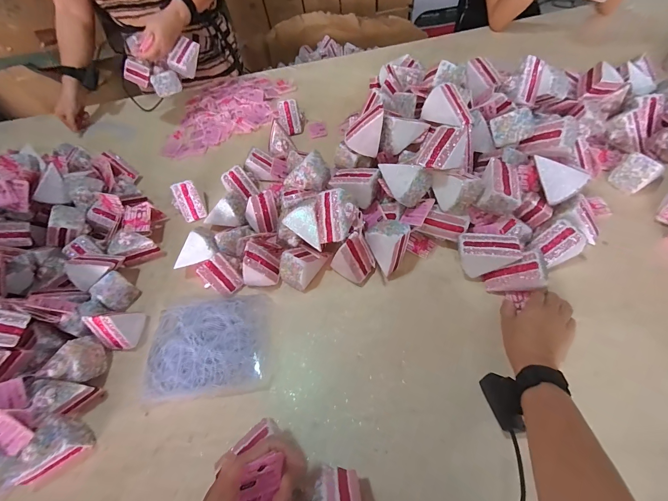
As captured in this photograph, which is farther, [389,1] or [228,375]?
[389,1]

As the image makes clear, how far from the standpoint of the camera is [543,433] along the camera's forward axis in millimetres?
342

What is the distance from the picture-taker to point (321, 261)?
584 mm

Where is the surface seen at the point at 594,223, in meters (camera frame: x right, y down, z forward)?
(0.474, -0.049, 0.555)

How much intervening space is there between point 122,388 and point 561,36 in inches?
58.06

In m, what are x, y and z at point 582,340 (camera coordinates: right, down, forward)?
(0.388, 0.141, 0.478)

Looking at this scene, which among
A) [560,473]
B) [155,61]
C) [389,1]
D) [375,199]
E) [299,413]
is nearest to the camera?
[560,473]

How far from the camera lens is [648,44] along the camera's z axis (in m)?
0.834

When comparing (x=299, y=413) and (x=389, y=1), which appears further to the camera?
(x=389, y=1)

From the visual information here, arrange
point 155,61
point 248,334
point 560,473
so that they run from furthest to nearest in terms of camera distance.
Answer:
point 155,61, point 248,334, point 560,473

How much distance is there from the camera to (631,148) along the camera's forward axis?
639 millimetres

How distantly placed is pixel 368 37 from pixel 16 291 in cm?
165.2

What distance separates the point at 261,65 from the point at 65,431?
1.560 meters

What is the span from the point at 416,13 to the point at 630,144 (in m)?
2.117

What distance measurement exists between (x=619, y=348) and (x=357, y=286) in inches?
16.15

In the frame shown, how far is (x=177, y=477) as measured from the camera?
0.451 m

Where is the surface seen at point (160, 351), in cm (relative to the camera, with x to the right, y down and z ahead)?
(-30.4, 17.7, 53.7)

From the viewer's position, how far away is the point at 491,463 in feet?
1.327

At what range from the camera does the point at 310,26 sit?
1471 mm

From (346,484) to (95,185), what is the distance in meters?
0.760

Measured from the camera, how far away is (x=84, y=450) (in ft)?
1.574

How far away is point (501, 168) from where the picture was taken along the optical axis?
1.727 feet

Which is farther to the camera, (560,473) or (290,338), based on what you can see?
(290,338)
